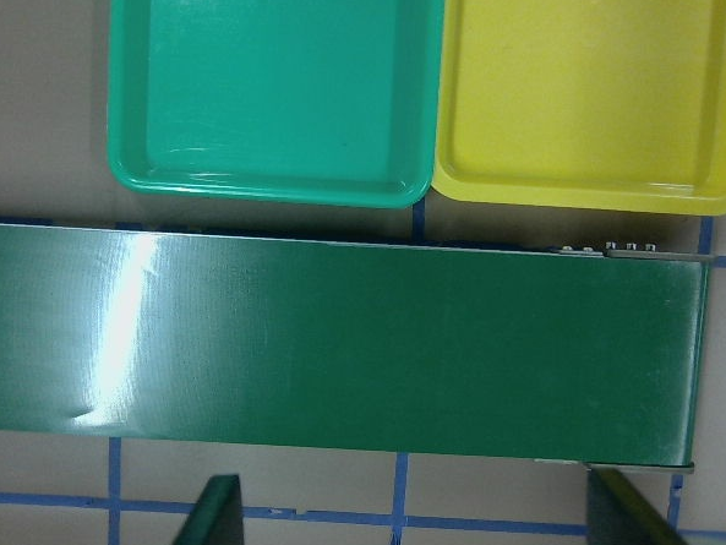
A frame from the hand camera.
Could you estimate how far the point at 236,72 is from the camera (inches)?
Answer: Roughly 18.0 in.
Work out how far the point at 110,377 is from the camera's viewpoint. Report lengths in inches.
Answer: Roughly 16.4 in.
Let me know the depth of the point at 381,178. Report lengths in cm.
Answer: Roughly 45.8 cm.
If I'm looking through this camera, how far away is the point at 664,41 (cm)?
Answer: Roughly 45.1 cm.
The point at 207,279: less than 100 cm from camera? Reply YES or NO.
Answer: YES.
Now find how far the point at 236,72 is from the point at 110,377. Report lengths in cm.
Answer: Roughly 25.4 cm.
